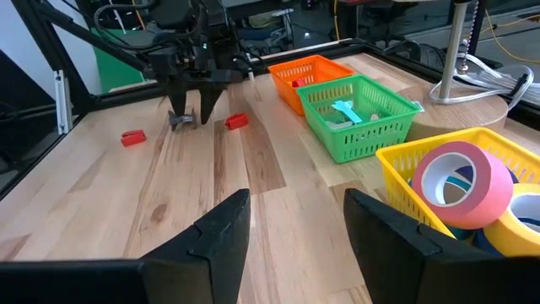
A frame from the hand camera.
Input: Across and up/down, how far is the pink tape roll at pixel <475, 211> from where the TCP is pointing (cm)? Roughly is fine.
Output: 12 cm right, 4 cm down
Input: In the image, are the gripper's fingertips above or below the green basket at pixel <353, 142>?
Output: below
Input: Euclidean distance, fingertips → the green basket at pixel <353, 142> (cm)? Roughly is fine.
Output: 23 cm
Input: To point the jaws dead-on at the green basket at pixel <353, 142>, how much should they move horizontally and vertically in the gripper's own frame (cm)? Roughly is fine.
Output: 8 cm right, 5 cm down
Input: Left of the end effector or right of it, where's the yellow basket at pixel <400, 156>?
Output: right
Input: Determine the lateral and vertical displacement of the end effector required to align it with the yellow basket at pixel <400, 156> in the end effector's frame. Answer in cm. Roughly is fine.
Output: 11 cm right, 4 cm down
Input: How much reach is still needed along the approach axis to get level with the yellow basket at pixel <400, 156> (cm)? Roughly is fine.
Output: 15 cm
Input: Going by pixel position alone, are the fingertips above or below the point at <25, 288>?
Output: above
